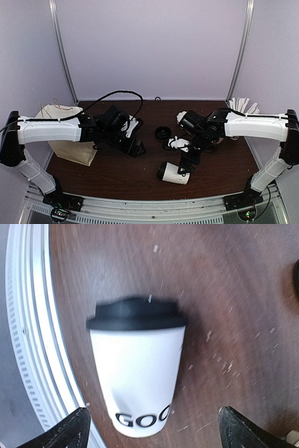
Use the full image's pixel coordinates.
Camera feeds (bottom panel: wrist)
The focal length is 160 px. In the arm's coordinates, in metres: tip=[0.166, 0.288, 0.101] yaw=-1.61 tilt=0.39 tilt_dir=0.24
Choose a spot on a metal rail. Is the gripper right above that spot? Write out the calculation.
Metal rail: pixel (28, 340)
Where the gripper would land: (158, 400)
Offset right in the picture ≈ -0.216 m
Offset up in the picture ≈ 0.046 m
Picture right, in the arm's axes = (cos(yaw), sin(yaw)) = (cos(-1.61), sin(-1.61)) = (-0.039, -0.999)
Picture up, in the arm's axes = (-sin(yaw), cos(yaw)) = (0.999, -0.039)
Move = offset right · picture right + offset up · picture up = -0.216 · (-0.039, -0.999) + 0.046 · (0.999, -0.039) = (0.054, 0.214) m
Target = tip + move = (0.166, 0.288) + (0.054, 0.214) = (0.220, 0.502) m
Distance to move = √(0.054² + 0.214²) = 0.221 m
Lined up (within 0.02 m)? 0.221 ≥ 0.02, so no
